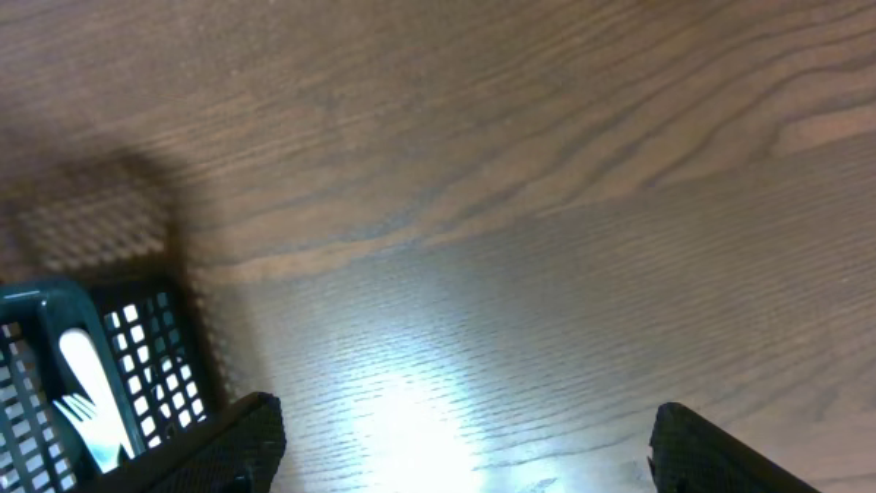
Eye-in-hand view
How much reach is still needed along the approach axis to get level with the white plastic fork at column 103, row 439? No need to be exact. 17 cm.
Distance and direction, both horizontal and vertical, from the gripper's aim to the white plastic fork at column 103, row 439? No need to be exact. Left by 25 cm; down by 18 cm.
